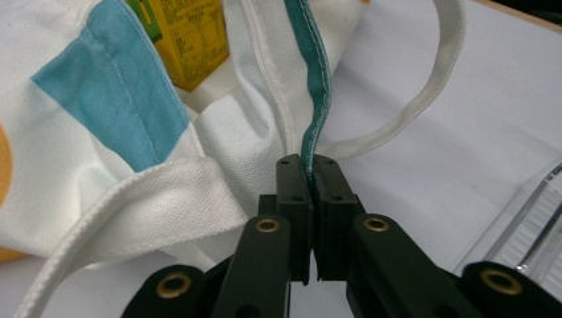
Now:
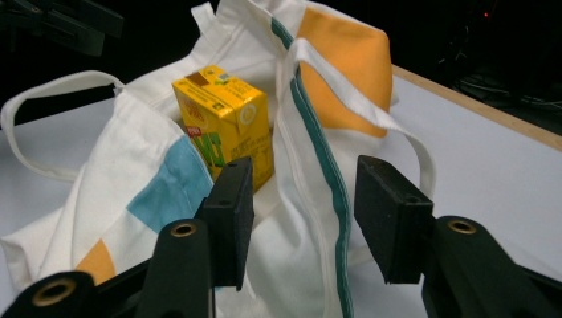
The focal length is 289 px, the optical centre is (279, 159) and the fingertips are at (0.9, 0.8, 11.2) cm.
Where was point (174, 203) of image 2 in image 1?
[100, 78]
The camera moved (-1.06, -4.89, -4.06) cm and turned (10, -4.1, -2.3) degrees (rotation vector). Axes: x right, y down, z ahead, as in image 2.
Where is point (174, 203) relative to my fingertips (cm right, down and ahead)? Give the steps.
In image 1: (100, 78)
Lens distortion: small
Corrected for the turn = (100, 78) rotated by (-10, 4.1, 2.3) degrees = (135, 126)
Parallax in y = 126 − 203 = -77 px
Pixels from centre = 126 − 159 = -33 px
Depth = (focal length × move down − pixels from centre × move ahead) ÷ parallax = (289 × (-4.89) − (-33) × (-4.06)) ÷ (-77) = (-1413.21 − 133.98) ÷ (-77) = -1547.19 ÷ (-77) = 20.1 cm
Right of the camera = (x − centre x) × depth ÷ focal length = (174 − 279) × 20.1 ÷ 289 = -7.3 cm
Down from the camera = (y − centre y) × depth ÷ focal length = (203 − 159) × 20.1 ÷ 289 = 3.1 cm
Offset = (right, down, depth) − fingertips = (-7.3, 3.1, 20.1) − (0.9, 0.8, 11.2) = (-8.2, 2.3, 8.9) cm
Would closing now pinch that exact spot? no
